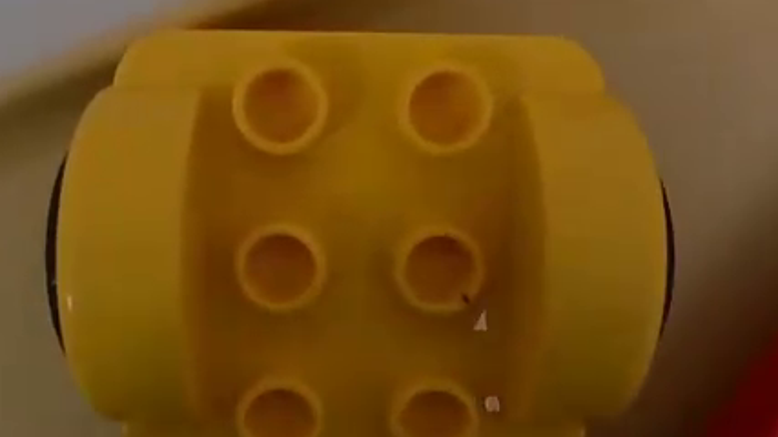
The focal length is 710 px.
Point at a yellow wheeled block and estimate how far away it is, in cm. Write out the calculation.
Position in the image: (356, 274)
Opposite edges: (64, 352), (653, 352)
Apparent size = 653 − 64 = 589 px
True size ≈ 5.7 cm
Depth = focal length × true size ÷ apparent size = 710 × 5.7 ÷ 589 = 6.9 cm
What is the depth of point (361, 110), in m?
0.07
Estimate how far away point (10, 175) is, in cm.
9.5
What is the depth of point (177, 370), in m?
0.07
